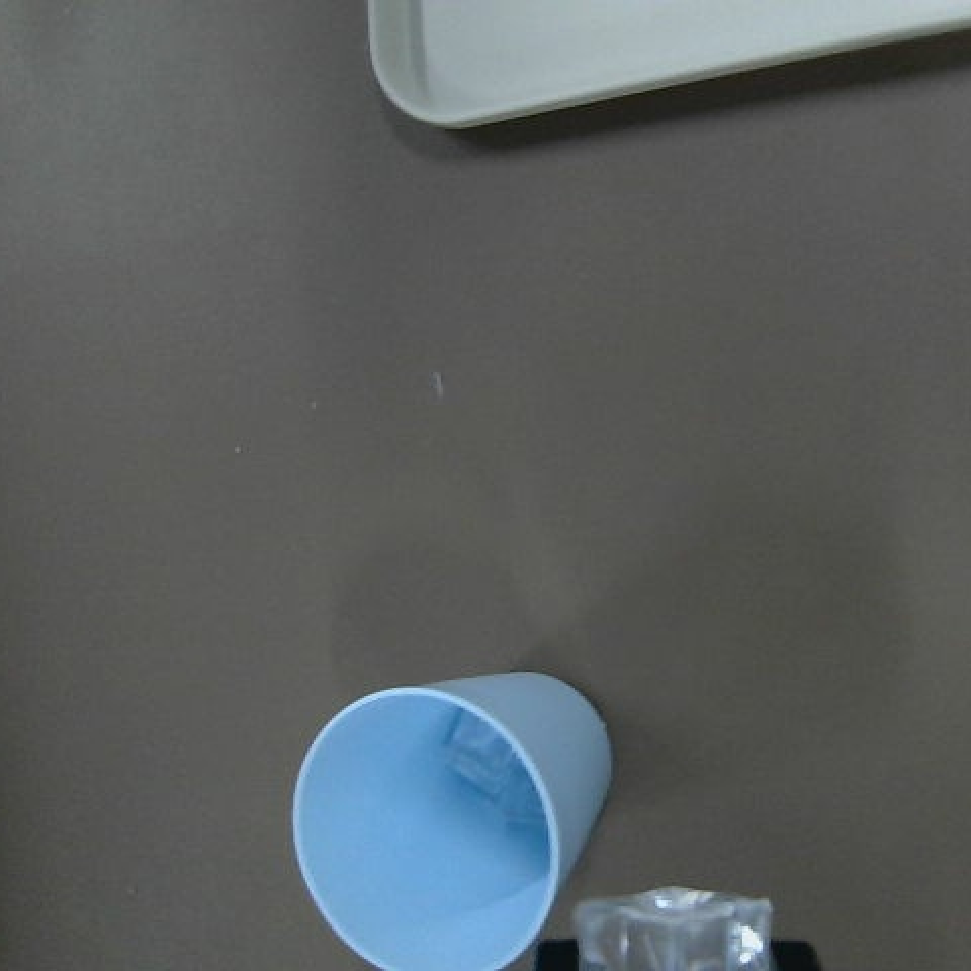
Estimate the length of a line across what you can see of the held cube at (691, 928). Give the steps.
Real span ≈ 2.9 cm
Opposite edges: (575, 928), (771, 928)
Span in the image = 771 - 575 = 196 px
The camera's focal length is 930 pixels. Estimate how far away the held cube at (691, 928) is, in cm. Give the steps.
Distance = focal length × real span / span in the image = 930 × 2.9 / 196 = 13.8 cm
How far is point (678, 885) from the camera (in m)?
0.303
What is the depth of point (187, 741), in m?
0.363
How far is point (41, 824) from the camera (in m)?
0.385
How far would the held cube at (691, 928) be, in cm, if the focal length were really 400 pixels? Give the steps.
Distance = focal length × real span / span in the image = 400 × 2.9 / 196 = 5.9 cm
